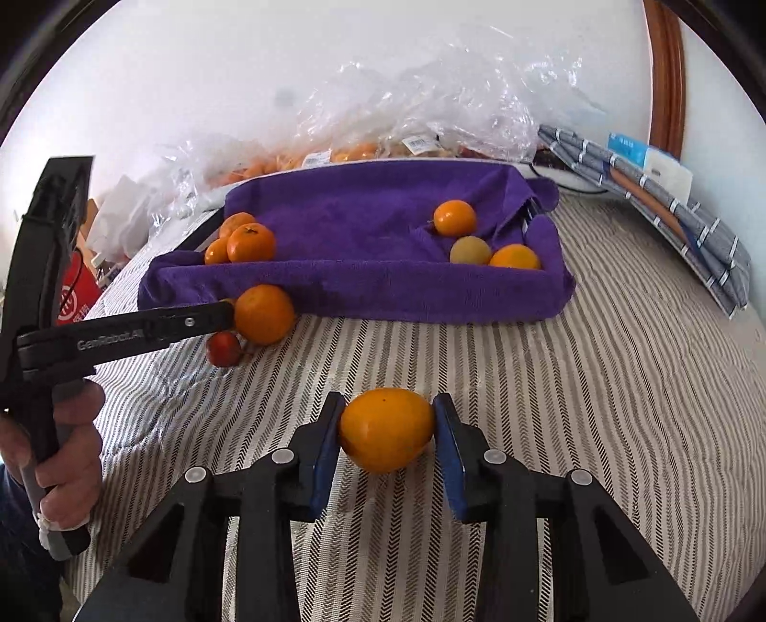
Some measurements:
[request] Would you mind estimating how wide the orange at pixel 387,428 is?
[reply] Approximately 3.6 centimeters.
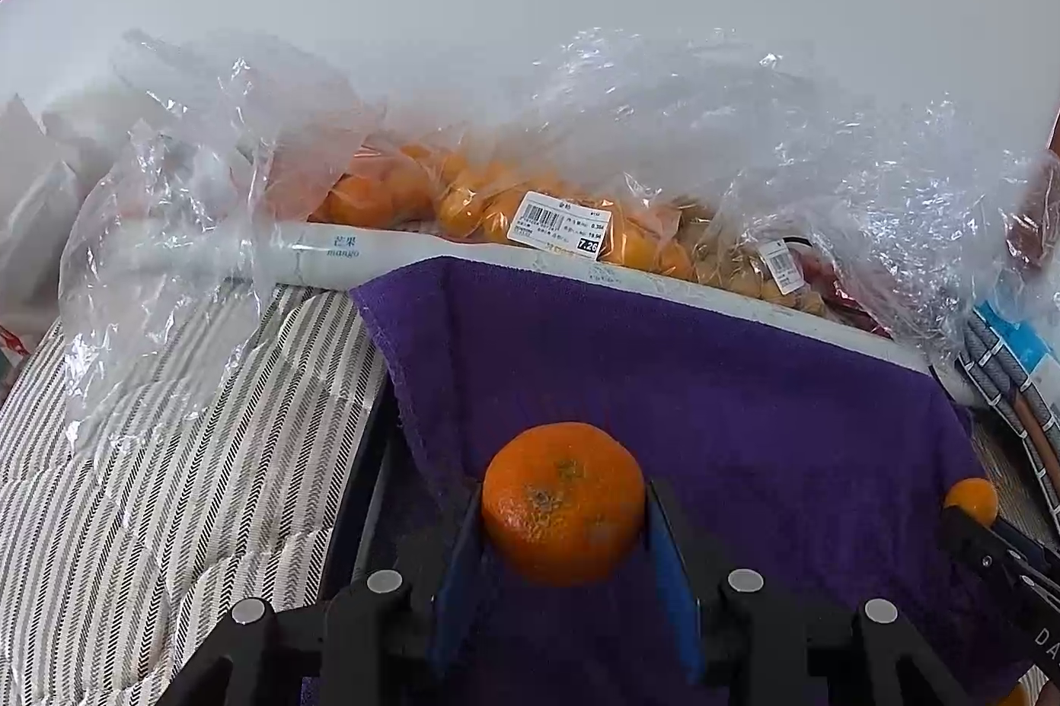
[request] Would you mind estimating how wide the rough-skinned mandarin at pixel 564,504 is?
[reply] Approximately 3.8 centimeters.
